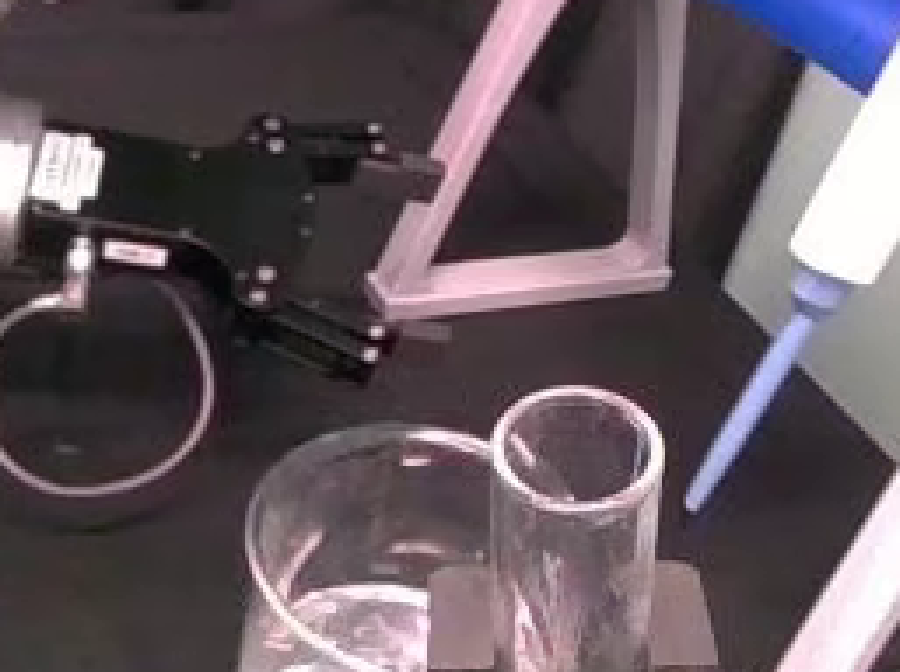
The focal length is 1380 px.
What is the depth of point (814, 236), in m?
0.420
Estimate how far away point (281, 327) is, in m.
0.465
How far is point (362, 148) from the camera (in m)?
0.527
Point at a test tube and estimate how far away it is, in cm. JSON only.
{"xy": [576, 446], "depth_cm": 13.4}
